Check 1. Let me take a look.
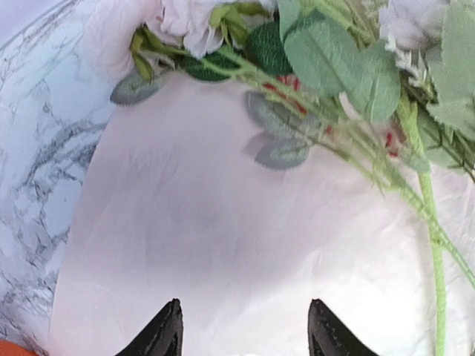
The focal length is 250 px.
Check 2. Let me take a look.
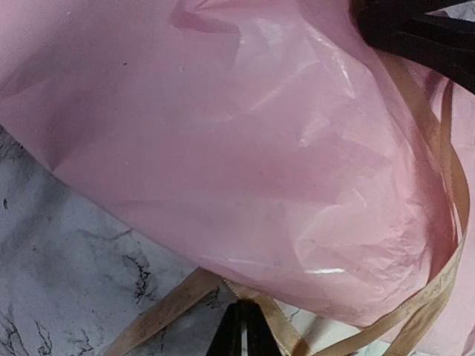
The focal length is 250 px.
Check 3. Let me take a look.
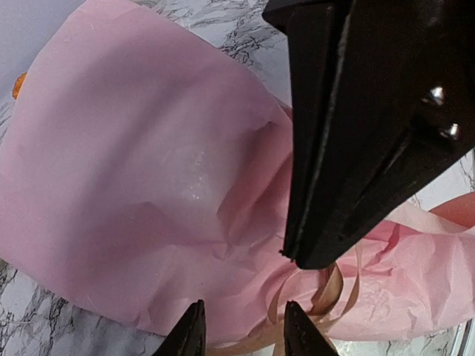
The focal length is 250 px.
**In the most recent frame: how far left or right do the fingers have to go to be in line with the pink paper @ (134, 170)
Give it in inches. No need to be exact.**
2 inches left

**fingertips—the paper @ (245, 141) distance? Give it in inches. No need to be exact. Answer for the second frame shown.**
3 inches

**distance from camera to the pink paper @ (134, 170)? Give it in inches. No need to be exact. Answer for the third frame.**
5 inches

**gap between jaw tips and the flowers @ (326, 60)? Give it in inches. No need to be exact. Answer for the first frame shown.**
5 inches

